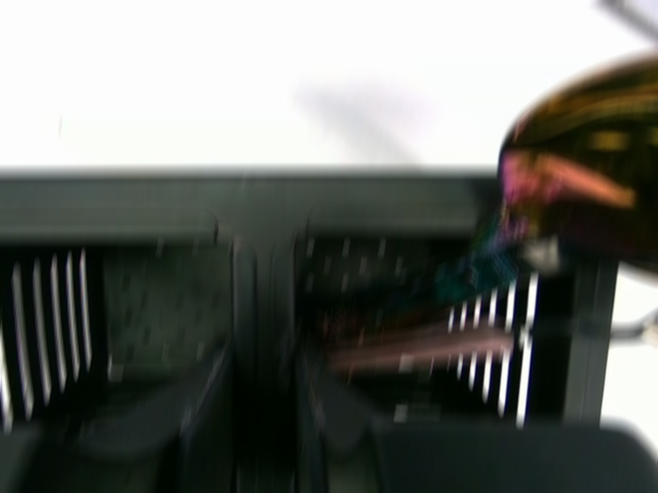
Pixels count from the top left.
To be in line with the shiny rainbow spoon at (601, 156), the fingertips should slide 7.0 centimeters to the right.
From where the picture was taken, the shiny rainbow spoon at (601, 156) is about 9.4 centimeters away.
